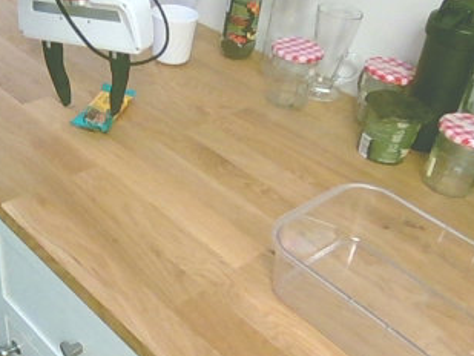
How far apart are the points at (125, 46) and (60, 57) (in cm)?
12.3
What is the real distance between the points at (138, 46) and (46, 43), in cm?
15.5
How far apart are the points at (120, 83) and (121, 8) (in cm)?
11.4
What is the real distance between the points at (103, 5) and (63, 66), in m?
0.14
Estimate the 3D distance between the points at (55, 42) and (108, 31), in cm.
9.8
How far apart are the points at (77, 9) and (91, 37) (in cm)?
3.8
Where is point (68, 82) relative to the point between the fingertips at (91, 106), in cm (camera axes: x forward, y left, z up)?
0.5, 3.4, 3.6
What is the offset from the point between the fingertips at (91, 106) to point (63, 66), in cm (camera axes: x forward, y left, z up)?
-1.3, 3.7, 5.5
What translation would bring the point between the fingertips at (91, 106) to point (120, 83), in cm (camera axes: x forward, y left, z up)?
-4.7, -4.6, 2.4
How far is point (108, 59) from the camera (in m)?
0.80
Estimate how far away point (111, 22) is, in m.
0.77
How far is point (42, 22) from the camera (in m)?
0.82
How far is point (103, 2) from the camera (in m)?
0.75
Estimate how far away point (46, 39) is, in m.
0.83
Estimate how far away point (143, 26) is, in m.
0.76
